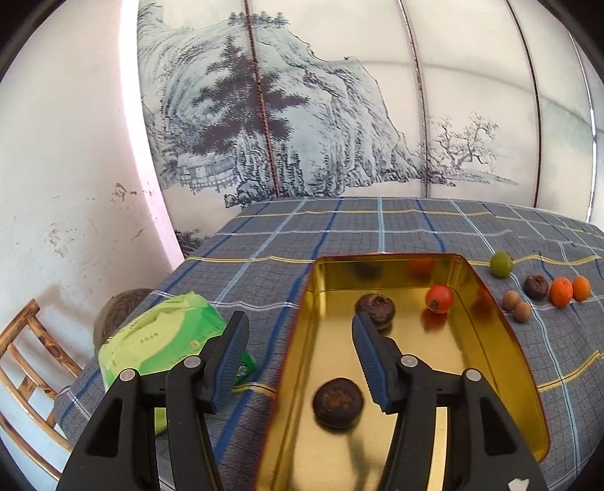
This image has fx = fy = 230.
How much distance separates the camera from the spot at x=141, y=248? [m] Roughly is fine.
0.81 m
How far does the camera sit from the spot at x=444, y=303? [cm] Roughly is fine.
20 cm
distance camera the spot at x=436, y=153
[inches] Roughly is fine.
23 in
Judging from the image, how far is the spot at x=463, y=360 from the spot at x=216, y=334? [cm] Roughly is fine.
22 cm
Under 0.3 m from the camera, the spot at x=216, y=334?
Yes
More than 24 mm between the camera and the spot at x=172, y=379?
Yes
